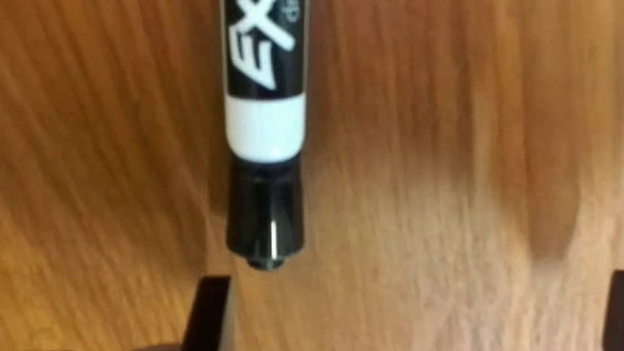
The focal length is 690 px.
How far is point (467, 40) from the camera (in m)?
0.154
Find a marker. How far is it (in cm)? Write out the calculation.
Position in the image: (259, 121)
Edge pixels: (224, 74), (306, 74)
Apparent size = 306 - 224 = 82 px
Real size ≈ 1.7 cm
Distance = focal length * real size / apparent size = 690 * 1.7 / 82 = 14.3 cm
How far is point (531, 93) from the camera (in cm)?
15.9
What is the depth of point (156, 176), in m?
0.166
